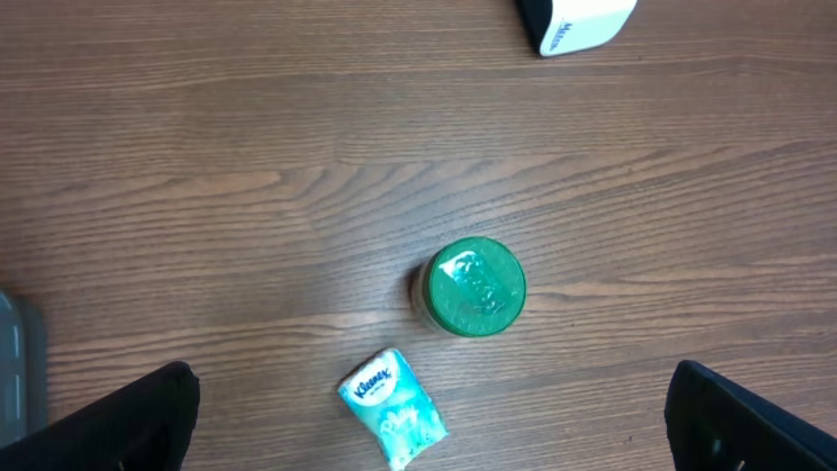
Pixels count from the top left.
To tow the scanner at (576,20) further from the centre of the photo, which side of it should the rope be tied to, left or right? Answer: Right
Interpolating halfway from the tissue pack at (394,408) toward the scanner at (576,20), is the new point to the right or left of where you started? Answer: Right
